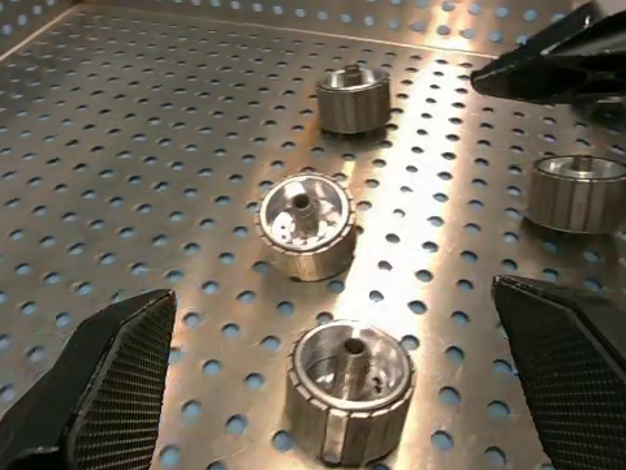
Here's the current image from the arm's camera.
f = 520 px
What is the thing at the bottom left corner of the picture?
It looks like a black gripper finger with a ridged, textured pad.
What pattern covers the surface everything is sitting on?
It is covered in rows of small round holes.
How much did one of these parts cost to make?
I can't tell the cost of a part from a photo.
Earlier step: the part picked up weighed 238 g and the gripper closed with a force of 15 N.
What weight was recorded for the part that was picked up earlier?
238 g
Can you tell how far point (251, 85) is from the camera? Answer in a sentence.
Its depth is about 28.0 centimeters.
How far back from point (257, 280) is point (500, 188) along the optical axis? Answer in a sentence.
I'd say 3.9 centimeters.
Answer this for the image: the roller at pixel (352, 388) closer to the camera than point (519, 302)? Answer yes or no.
no
